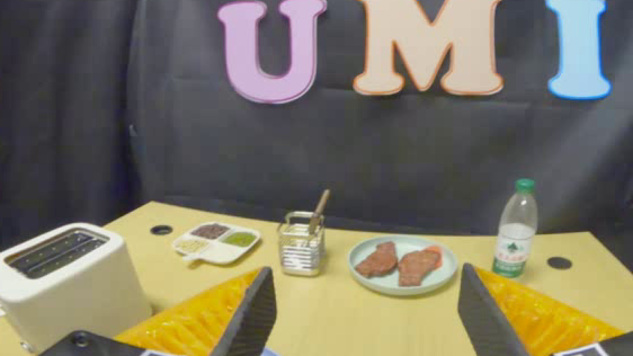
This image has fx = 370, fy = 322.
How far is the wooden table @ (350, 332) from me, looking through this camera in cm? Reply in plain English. The distance between the lens and the wooden table @ (350, 332) is 50.9 cm.
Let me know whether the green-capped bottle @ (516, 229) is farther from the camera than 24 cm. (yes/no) yes
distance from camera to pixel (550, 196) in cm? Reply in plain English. The distance between the camera and pixel (550, 196) comes out to 77.2 cm.
